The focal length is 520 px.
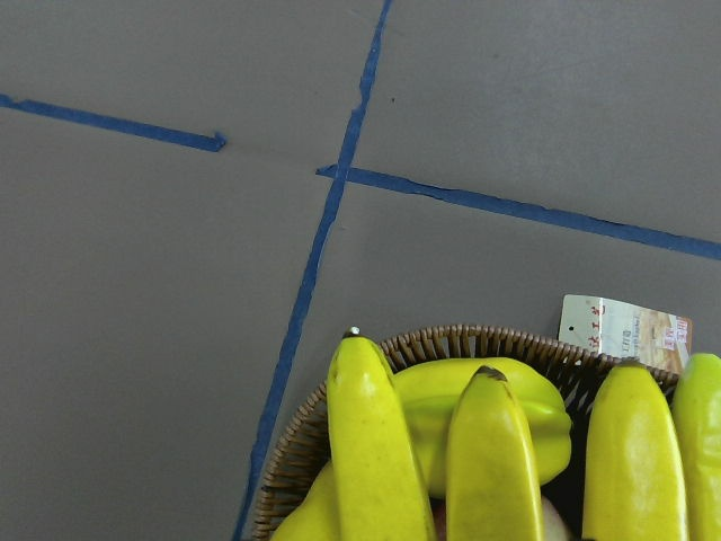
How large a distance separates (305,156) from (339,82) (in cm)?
5.8

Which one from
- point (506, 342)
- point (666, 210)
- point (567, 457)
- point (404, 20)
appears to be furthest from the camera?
point (404, 20)

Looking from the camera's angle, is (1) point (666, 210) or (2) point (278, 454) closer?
(2) point (278, 454)

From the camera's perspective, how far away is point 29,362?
36.2 cm

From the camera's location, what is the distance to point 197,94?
1.249 ft

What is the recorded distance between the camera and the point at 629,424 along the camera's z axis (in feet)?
0.728

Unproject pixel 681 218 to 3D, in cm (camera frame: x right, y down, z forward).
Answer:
(19.4, -3.1, 31.6)

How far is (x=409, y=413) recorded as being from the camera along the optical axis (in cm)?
25.0

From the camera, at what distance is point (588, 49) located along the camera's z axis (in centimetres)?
34.4

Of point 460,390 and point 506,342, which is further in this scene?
point 506,342

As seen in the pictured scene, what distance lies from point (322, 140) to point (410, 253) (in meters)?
0.101

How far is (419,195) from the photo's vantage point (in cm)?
34.3

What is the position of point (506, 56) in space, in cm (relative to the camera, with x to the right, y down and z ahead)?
(9.8, -14.3, 35.1)

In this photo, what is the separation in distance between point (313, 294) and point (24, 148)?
10.05 inches

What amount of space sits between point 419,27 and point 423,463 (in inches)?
11.29

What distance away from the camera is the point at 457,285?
1.077 ft

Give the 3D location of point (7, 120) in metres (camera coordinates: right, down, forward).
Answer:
(-0.274, -0.115, 0.401)

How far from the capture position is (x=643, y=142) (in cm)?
32.8

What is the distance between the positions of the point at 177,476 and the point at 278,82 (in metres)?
0.275

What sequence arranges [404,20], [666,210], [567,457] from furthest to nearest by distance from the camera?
[404,20] > [666,210] > [567,457]

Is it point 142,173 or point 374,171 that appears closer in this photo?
point 374,171

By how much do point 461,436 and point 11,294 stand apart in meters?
0.336

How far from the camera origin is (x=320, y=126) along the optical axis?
362mm
